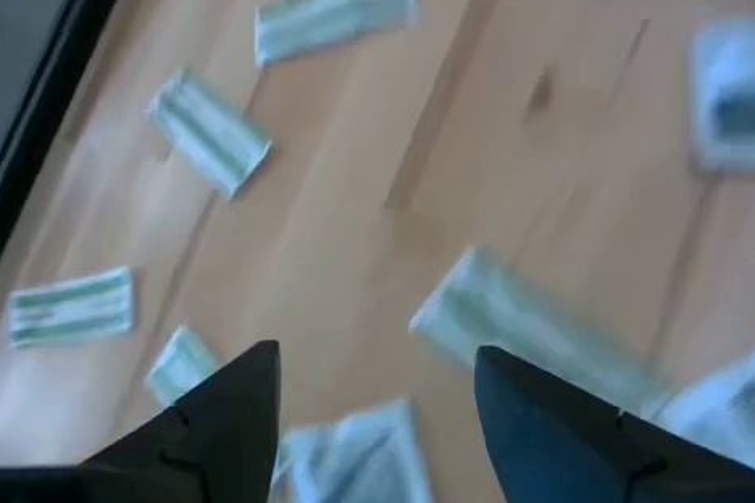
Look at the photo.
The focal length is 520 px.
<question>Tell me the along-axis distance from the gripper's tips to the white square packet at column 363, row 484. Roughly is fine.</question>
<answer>8 cm</answer>
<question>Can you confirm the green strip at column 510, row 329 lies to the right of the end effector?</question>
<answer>yep</answer>
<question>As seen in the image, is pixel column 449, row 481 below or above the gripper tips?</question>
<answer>below</answer>
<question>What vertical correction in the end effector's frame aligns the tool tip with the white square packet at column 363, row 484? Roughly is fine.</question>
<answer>down by 10 cm</answer>
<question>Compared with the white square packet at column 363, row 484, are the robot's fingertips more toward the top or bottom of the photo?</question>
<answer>top</answer>
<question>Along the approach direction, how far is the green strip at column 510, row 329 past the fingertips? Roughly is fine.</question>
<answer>9 cm</answer>
